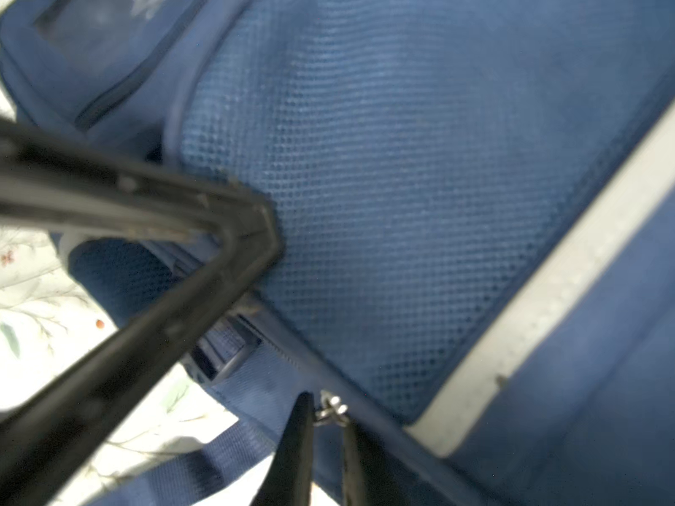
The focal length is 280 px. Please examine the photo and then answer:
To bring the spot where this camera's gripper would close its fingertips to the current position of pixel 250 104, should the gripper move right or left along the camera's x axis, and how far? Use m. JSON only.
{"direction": "left", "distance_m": 0.020}

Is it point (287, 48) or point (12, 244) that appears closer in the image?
point (287, 48)

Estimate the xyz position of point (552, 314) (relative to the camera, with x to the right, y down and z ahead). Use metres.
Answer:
(0.045, 0.012, 0.061)

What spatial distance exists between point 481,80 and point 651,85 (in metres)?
0.034

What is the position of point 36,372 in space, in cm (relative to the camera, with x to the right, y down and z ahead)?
(-19.6, 7.3, 18.2)

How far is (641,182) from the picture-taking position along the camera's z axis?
59 millimetres

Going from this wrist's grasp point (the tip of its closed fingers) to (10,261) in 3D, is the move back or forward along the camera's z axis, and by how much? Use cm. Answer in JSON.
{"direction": "forward", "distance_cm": 11.1}

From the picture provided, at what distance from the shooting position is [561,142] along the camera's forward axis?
66mm

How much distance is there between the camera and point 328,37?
0.259 feet

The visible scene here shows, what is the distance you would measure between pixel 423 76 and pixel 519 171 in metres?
0.033

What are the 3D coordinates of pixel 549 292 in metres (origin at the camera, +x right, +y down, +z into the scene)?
(0.045, 0.008, 0.061)

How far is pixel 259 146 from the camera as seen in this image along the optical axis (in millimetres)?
75

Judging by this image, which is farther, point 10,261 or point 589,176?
point 10,261

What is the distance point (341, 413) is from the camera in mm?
81

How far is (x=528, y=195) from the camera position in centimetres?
6.5

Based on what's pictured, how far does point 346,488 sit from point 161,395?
0.158m

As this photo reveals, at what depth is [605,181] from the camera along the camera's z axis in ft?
0.202

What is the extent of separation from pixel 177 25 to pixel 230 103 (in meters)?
0.040

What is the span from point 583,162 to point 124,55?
0.455 feet

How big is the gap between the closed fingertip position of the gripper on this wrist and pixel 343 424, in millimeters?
17

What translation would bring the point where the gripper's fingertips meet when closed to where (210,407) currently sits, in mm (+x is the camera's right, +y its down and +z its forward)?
(-71, 36, 70)

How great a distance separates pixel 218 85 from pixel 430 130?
0.058 meters

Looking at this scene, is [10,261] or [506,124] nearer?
[506,124]

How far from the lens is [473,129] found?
71 millimetres

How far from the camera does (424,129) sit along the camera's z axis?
7.3cm
